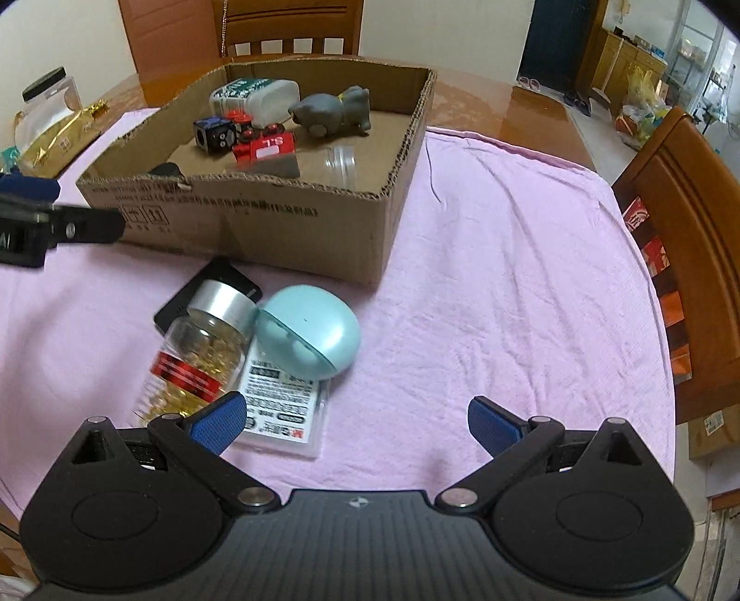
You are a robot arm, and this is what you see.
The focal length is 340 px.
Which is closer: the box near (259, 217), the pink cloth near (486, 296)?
box

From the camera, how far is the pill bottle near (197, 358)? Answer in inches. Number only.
6.2

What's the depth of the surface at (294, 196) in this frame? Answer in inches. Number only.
6.6

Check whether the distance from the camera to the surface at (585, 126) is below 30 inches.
no

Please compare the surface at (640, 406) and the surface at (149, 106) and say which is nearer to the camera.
surface at (640, 406)

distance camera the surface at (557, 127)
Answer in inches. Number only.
15.0

